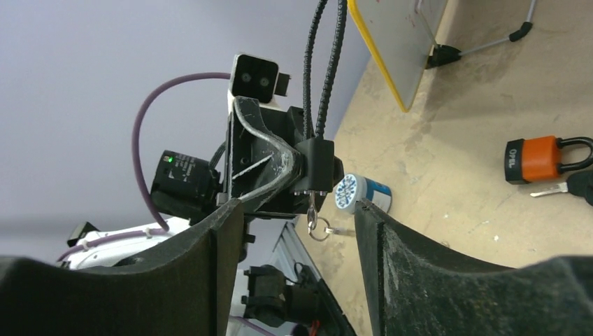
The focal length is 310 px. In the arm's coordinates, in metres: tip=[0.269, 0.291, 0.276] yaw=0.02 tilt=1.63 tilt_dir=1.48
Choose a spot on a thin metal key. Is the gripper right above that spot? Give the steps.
Thin metal key: pixel (575, 185)
Where the gripper would land: (590, 308)
Offset right in the image ≈ 0.050 m, after correcting for the viewing angle (in raw pixels, the point is left of the landing spot)
Offset up in the image ≈ 0.087 m
Image right, in the arm's axes = (cos(yaw), sin(yaw)) = (cos(0.02), sin(0.02)) = (1.000, 0.020)
Image up, in the arm's axes = (-sin(yaw), cos(yaw)) = (-0.020, 1.000)
Move = offset right * image right + offset up * image up = 0.050 * (1.000, 0.020) + 0.087 * (-0.020, 1.000) = (0.048, 0.088) m
New position = tip + move = (0.269, 0.291) + (0.048, 0.088) = (0.317, 0.379) m
Distance to move = sqrt(0.048^2 + 0.088^2) = 0.100 m
Lined up (within 0.02 m)? 0.100 >= 0.02, so no
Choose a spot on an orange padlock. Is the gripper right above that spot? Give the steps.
Orange padlock: pixel (534, 164)
Where the gripper would land: (590, 308)
Offset right in the image ≈ 0.039 m, after correcting for the viewing angle (in raw pixels, the point is left of the landing spot)
Offset up in the image ≈ 0.116 m
Image right, in the arm's axes = (cos(yaw), sin(yaw)) = (cos(0.02), sin(0.02)) = (1.000, 0.020)
Image up, in the arm's axes = (-sin(yaw), cos(yaw)) = (-0.020, 1.000)
Move = offset right * image right + offset up * image up = 0.039 * (1.000, 0.020) + 0.116 * (-0.020, 1.000) = (0.037, 0.117) m
New position = tip + move = (0.269, 0.291) + (0.037, 0.117) = (0.306, 0.408) m
Distance to move = sqrt(0.037^2 + 0.117^2) = 0.123 m
Lined up (within 0.02 m)? 0.123 >= 0.02, so no
